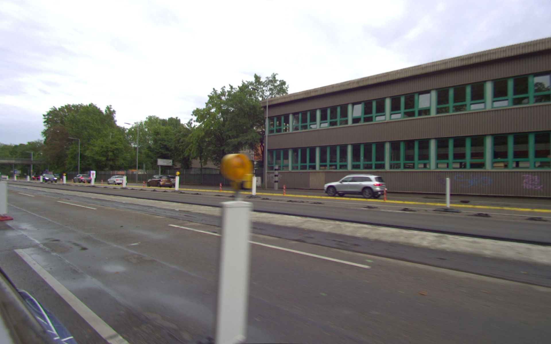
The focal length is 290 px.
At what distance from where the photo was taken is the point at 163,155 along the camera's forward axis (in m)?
45.7

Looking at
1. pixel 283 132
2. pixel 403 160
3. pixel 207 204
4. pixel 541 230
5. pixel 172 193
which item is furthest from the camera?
pixel 283 132

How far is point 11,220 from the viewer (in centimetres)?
738

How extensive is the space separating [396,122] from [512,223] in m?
19.0

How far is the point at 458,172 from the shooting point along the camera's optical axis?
21.9 metres

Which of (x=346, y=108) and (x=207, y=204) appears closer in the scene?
(x=207, y=204)

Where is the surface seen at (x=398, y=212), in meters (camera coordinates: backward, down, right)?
(-9.10, 1.28, 4.04)

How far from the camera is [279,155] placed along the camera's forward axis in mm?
33473

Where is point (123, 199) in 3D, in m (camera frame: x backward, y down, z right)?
(-13.53, 1.30, -6.98)

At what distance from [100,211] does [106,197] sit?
553 centimetres

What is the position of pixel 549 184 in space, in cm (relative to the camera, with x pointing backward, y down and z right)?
(-1863, 87, 1811)

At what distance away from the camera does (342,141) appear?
28343mm

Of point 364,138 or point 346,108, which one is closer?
point 364,138

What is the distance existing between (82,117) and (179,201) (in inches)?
3122

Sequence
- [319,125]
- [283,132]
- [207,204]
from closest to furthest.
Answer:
[207,204] → [319,125] → [283,132]

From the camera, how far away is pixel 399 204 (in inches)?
459

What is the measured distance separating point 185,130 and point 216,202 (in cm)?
3186

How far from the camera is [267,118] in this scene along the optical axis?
34895 mm

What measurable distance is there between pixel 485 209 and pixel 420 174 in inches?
543

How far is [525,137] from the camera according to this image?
75.8ft

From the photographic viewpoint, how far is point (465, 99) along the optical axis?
26.5 metres

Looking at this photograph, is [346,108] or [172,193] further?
[346,108]

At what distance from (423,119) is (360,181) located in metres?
8.47
